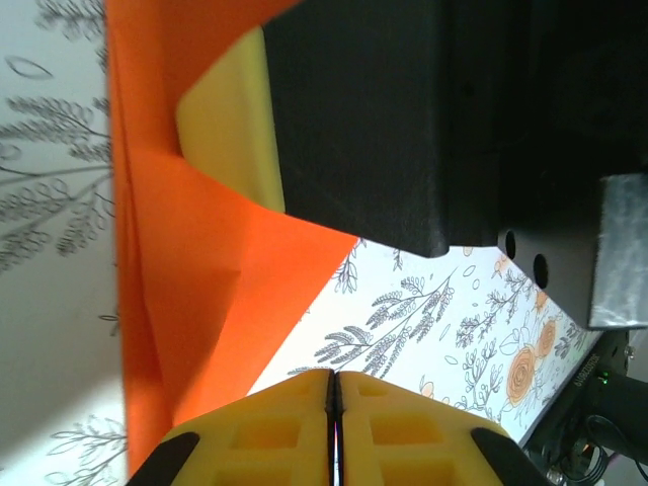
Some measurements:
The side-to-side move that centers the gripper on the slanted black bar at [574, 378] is 20.7cm right.
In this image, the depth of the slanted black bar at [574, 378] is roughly 33.0cm.
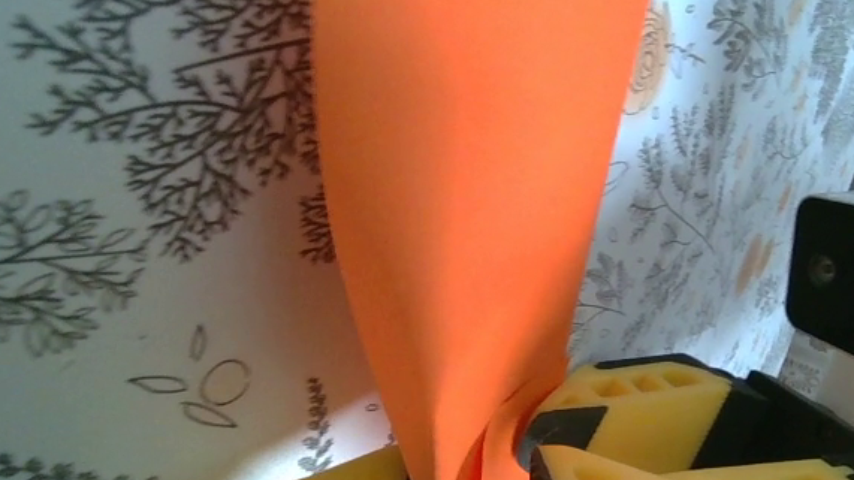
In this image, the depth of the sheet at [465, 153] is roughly 9.1cm.
